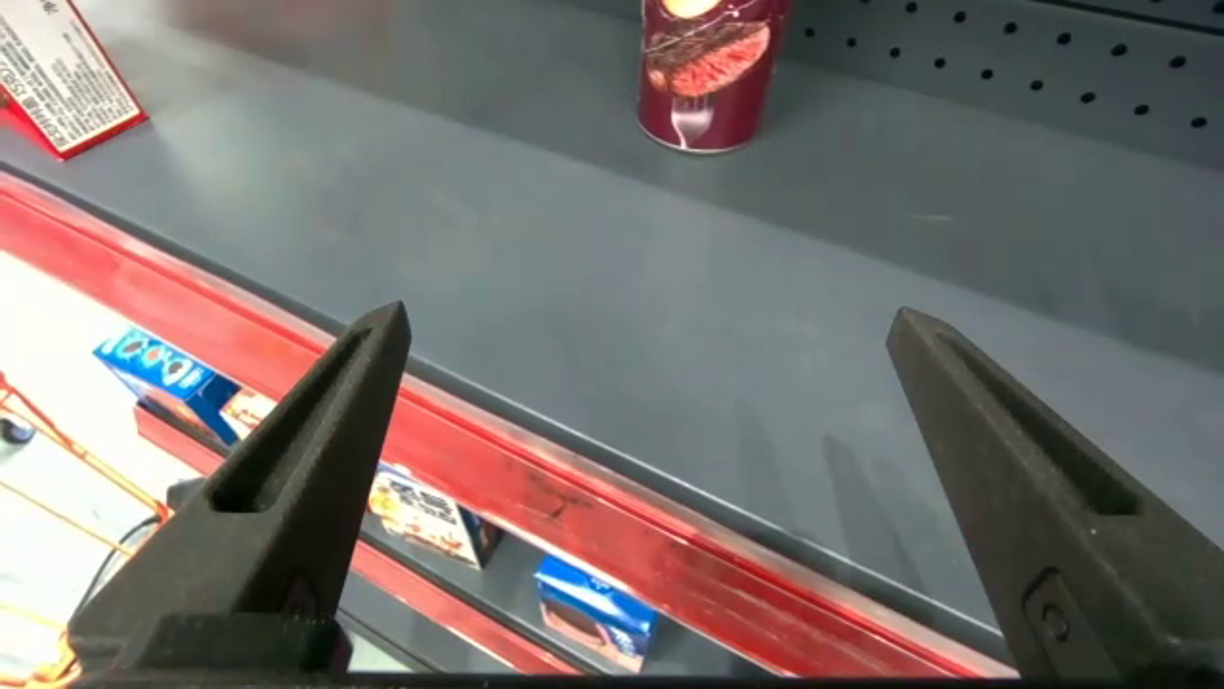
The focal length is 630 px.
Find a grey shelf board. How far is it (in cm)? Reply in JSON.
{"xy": [393, 152], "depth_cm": 30.9}
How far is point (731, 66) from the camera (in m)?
0.275
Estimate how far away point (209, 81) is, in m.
0.345
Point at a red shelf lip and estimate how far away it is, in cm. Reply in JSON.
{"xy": [785, 615], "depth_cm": 18.8}
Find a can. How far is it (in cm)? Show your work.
Pixel: (712, 39)
Opposite edges: (641, 76), (769, 76)
Apparent span = 769 - 641 = 128 px
Physical span: about 5.9 cm
Distance from the camera = focal length * physical span / apparent span = 630 * 5.9 / 128 = 29.0 cm
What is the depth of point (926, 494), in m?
0.204
